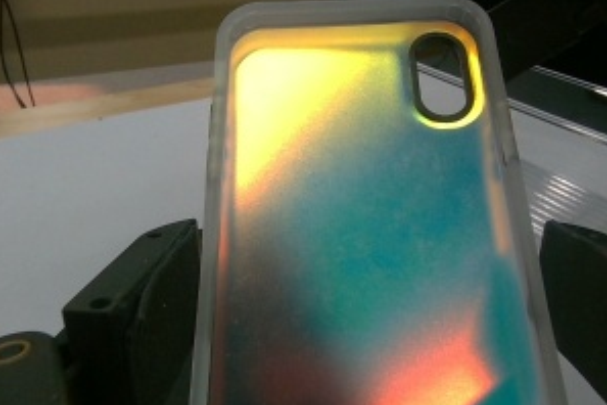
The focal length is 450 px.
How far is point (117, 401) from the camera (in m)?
0.068
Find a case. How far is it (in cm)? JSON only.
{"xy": [379, 379], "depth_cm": 8.2}
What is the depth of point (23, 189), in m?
0.276
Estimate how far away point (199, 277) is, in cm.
9.2
